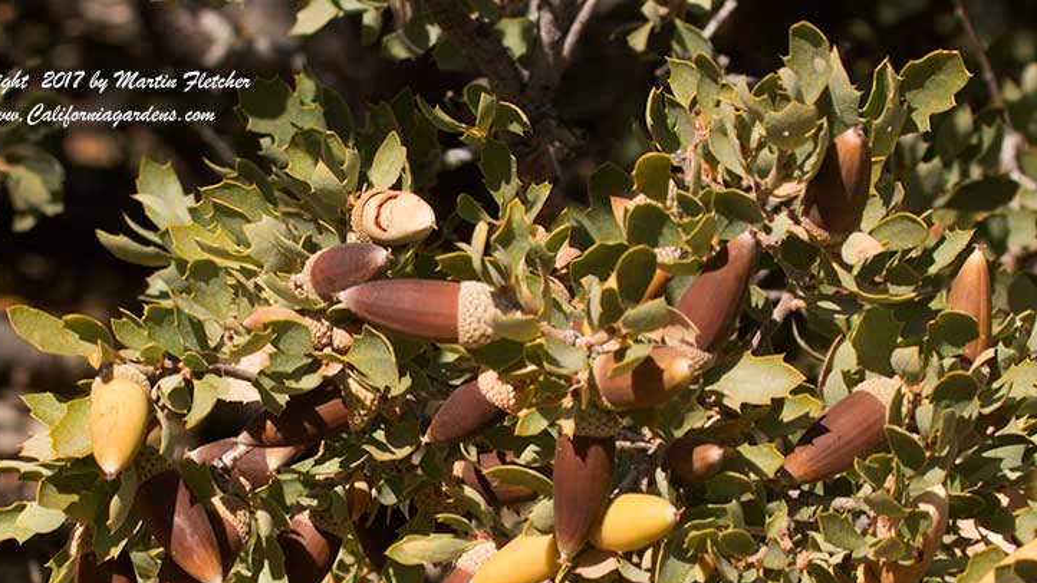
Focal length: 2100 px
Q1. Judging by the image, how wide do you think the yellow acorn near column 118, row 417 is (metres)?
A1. 0.01 m

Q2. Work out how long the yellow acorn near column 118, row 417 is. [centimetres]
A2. 2 cm

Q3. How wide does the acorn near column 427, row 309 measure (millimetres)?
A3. 11 mm

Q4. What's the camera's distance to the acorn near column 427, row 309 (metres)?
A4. 0.40 m

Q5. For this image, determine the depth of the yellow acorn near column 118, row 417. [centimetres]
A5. 38 cm

